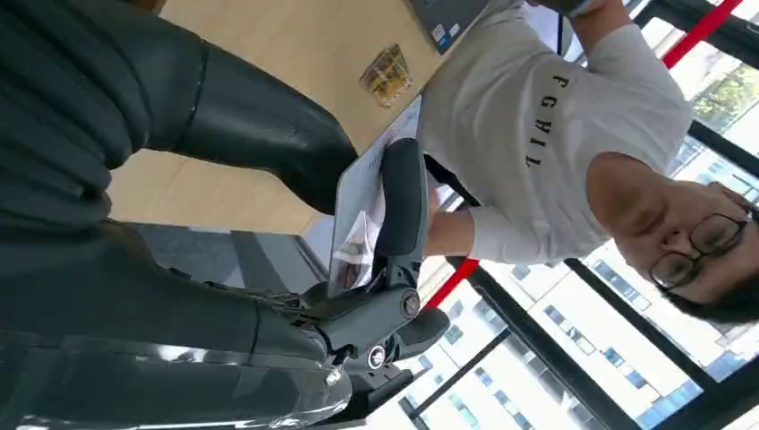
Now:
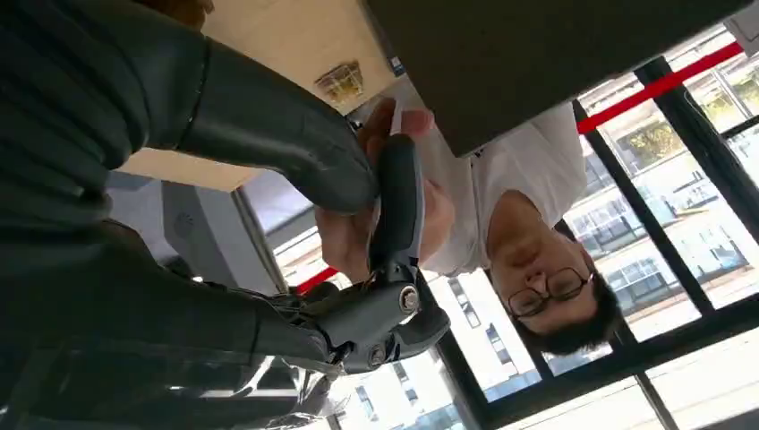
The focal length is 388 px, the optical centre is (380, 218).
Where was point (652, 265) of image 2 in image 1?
out of view
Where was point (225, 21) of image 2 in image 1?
[256, 14]
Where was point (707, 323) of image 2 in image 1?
out of view
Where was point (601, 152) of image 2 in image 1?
hidden
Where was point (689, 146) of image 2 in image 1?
out of view
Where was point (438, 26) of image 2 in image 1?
out of view
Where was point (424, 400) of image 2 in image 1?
out of view
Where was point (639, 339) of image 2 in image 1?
out of view
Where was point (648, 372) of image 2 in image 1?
out of view
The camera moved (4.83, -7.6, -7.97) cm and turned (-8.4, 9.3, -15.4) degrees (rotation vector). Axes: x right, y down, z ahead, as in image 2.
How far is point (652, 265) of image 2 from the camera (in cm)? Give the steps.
Match in image 1: out of view, so can't triangulate
Estimated depth ≈ 300.4 cm
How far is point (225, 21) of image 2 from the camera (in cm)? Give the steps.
Match in image 1: (256, 14)
Lens distortion: small
Corrected for the turn = (256, 14) rotated by (8.4, -9.3, 15.4) degrees = (244, -121)
Parallax in y = -121 − 21 = -142 px
Pixels from centre = -121 − 218 = -339 px
Depth = (focal length × move down − pixels from centre × move ahead) ÷ parallax = (388 × (-7.6) − (-339) × (-7.97)) ÷ (-142) = (-2948.8 − 2701.83) ÷ (-142) = -5650.63 ÷ (-142) = 39.8 cm
